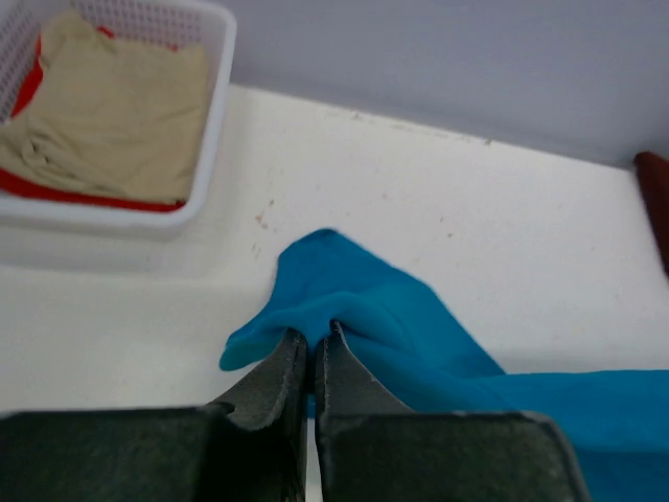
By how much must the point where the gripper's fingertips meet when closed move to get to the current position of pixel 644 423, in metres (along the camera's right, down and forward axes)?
(0.272, 0.122, 0.202)

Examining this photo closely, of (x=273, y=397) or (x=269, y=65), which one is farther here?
(x=269, y=65)

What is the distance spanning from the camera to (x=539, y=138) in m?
0.71

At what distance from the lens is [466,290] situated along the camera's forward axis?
550mm

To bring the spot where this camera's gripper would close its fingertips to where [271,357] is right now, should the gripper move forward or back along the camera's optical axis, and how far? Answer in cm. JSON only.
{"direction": "back", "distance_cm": 4.5}

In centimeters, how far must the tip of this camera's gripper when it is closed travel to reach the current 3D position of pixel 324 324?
1.7

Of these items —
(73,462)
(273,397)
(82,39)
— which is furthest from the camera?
(82,39)

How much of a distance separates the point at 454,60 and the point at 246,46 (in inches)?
11.88

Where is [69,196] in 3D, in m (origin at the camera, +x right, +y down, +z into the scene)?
(-0.301, -0.065, 0.447)

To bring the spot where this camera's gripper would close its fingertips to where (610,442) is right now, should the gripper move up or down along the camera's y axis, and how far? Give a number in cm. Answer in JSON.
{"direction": "down", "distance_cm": 13.8}

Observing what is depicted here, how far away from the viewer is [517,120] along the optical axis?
67.9 cm

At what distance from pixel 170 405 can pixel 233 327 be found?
0.327 feet

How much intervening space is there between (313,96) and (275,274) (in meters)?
0.32

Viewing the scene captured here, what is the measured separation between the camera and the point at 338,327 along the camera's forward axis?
0.13 meters

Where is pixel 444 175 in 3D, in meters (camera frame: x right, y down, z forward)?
(0.162, -0.124, 0.638)

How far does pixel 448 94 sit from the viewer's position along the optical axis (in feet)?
2.10

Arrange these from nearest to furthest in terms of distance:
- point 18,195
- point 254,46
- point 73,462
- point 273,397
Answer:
point 73,462 → point 273,397 → point 18,195 → point 254,46

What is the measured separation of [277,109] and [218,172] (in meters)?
0.15

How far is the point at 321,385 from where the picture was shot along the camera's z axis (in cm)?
8.6

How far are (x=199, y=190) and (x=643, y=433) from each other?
0.47 meters

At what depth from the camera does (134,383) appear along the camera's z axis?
0.41 metres

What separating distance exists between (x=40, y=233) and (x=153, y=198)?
13.5 cm

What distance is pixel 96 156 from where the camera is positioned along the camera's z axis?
45.6 cm

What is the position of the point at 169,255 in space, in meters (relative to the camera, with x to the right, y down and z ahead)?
(-0.203, 0.002, 0.480)

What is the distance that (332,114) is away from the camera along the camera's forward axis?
643mm

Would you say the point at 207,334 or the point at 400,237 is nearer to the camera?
the point at 207,334
